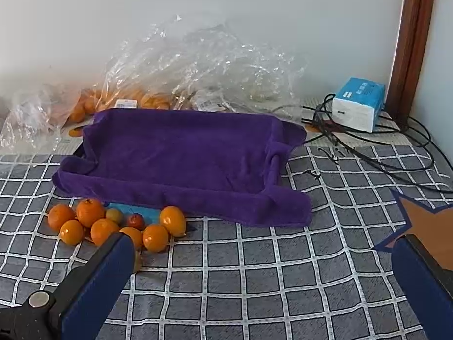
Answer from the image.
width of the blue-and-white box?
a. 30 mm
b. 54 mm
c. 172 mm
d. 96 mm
d
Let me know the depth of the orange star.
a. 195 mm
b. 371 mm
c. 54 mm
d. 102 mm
b
